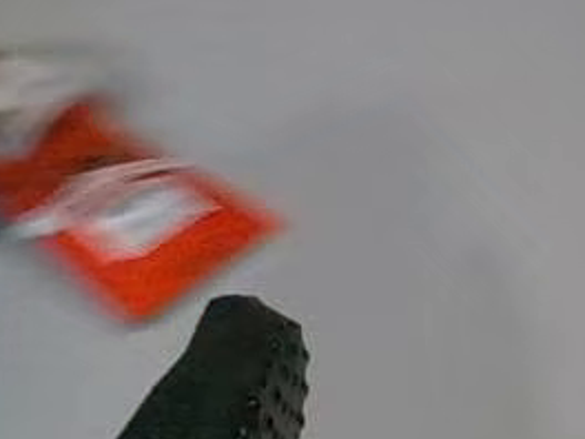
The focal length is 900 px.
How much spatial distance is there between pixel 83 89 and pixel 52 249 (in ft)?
0.24

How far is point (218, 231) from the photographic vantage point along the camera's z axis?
0.25m

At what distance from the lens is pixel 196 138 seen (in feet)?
0.96

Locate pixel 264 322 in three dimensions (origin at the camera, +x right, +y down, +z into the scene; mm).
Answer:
(-3, 10, 88)

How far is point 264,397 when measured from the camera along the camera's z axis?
7.9 cm

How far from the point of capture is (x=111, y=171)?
267 millimetres

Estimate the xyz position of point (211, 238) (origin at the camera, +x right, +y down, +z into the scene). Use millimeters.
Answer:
(-21, 5, 252)

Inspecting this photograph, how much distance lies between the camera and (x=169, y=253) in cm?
24.8

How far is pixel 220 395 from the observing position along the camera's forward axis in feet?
0.25

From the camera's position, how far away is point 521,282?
0.23m

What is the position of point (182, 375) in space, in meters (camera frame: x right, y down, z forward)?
(-0.009, 0.013, 0.079)

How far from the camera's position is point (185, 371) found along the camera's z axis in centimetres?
8.0

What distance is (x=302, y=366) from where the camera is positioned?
0.323ft

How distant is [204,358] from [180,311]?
159mm
